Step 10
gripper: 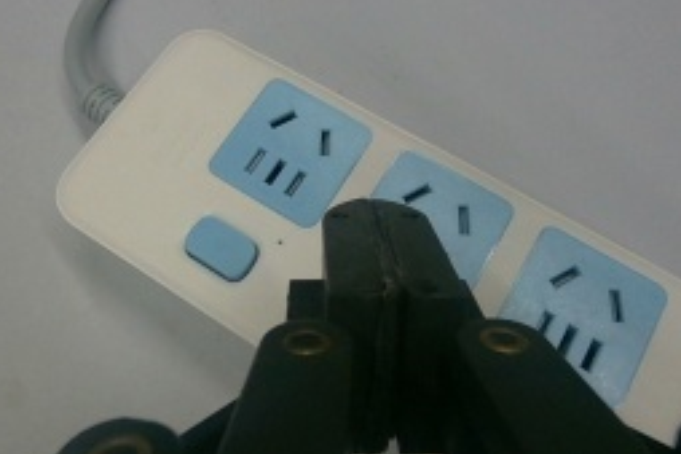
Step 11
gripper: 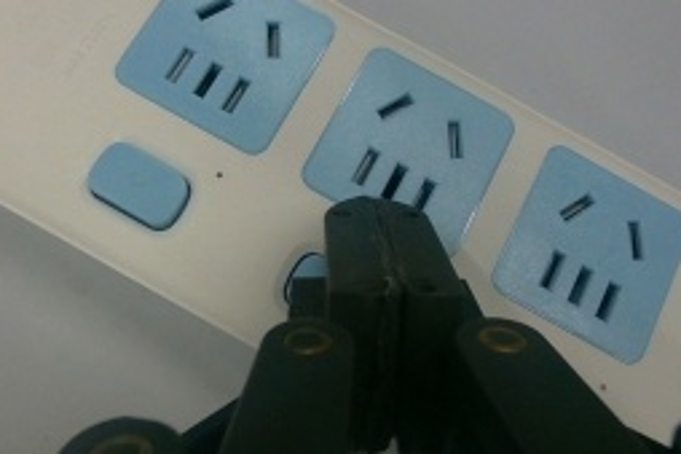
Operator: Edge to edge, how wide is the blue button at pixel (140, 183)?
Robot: 1.2 centimeters
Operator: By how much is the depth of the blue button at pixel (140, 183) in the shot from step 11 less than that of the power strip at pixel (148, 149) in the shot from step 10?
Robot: 5.0 centimeters
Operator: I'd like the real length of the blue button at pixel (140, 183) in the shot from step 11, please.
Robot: 1.9 centimeters
